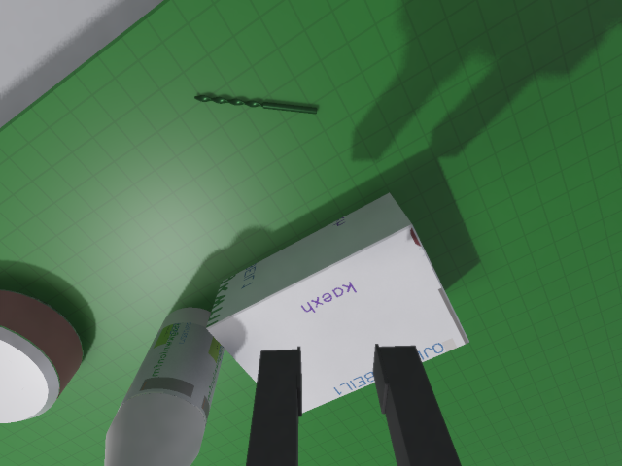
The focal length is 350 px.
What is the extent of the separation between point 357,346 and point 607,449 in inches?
12.02

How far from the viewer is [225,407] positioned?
0.900 feet

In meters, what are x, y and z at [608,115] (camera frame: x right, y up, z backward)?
(0.159, 0.063, -0.187)

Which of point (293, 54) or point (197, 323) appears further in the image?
point (197, 323)

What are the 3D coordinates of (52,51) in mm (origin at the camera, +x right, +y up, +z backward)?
(-529, 372, -720)

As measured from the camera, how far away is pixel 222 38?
0.164 meters

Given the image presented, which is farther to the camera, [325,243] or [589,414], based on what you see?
[589,414]

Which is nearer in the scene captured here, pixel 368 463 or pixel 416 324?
pixel 416 324

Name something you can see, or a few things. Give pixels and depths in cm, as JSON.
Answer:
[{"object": "bottle", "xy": [168, 396], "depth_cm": 17.1}, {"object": "box", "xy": [338, 302], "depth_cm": 17.9}]

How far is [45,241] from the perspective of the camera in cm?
20.6

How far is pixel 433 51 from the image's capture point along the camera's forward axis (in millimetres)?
170

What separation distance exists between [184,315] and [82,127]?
0.397ft

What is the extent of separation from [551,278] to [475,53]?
0.154 metres

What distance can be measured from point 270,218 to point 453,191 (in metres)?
0.107

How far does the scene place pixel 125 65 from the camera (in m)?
0.168

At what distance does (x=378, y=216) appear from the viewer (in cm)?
18.4

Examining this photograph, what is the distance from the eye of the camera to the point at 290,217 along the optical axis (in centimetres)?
20.6

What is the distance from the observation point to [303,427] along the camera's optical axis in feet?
0.947
